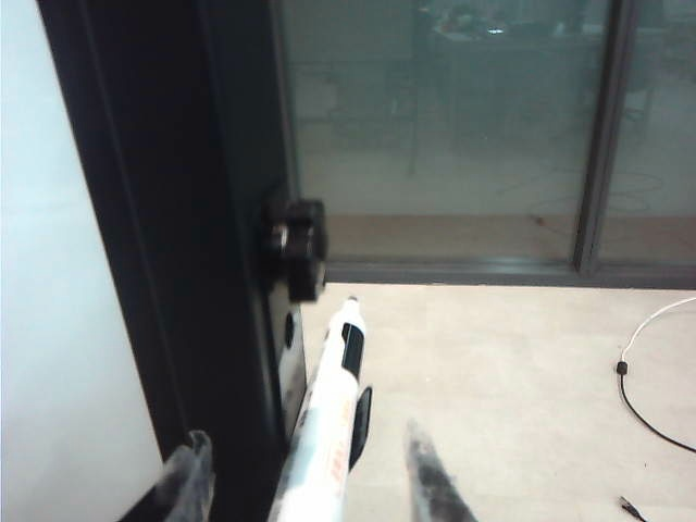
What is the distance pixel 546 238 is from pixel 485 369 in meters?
0.59

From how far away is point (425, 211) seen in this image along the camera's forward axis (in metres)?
1.71

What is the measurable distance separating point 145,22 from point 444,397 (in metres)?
1.32

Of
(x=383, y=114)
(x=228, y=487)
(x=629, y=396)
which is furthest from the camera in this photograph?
(x=383, y=114)

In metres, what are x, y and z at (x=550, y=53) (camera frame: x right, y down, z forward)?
(0.576, -0.602, 1.456)

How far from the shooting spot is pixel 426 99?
1.54 meters

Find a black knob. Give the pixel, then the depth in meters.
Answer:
[296, 247], 0.101 meters

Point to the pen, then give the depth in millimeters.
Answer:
(325,431), 121 millimeters

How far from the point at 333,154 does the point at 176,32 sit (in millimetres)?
1603

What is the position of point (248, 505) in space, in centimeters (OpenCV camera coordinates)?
(-2.6, 5.9, 12.0)

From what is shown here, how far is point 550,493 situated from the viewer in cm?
104.8

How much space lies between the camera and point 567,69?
57.95 inches

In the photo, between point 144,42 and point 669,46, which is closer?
point 144,42

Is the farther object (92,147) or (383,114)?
(383,114)

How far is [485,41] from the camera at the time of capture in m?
1.45

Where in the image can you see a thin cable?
[622, 370]

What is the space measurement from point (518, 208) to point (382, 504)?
106.9 centimetres

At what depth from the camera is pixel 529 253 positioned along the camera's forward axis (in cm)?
176.4

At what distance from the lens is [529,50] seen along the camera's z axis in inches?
57.37

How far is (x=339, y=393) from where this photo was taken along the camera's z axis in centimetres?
13.4
